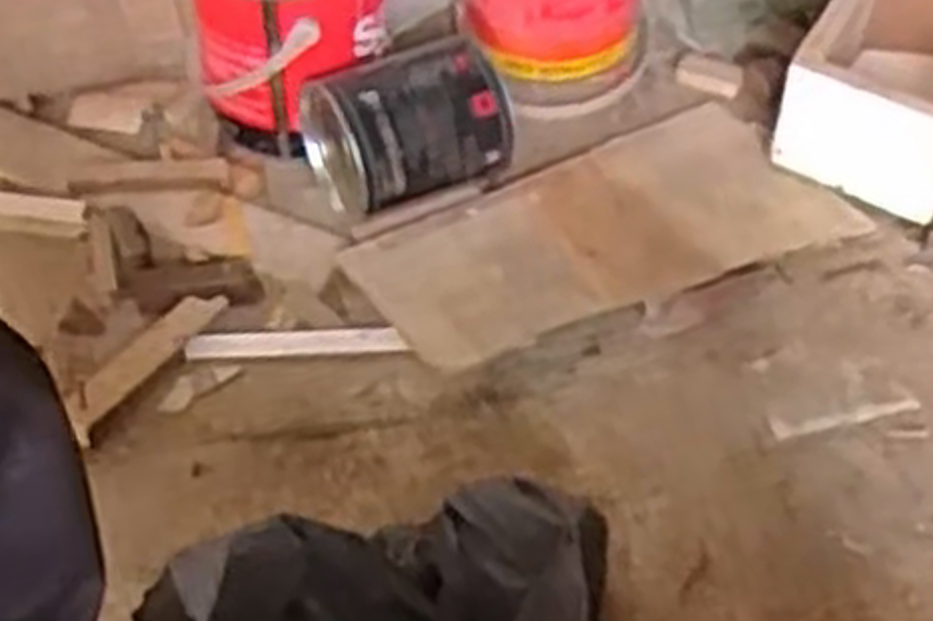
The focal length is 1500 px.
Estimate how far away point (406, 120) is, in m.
1.059
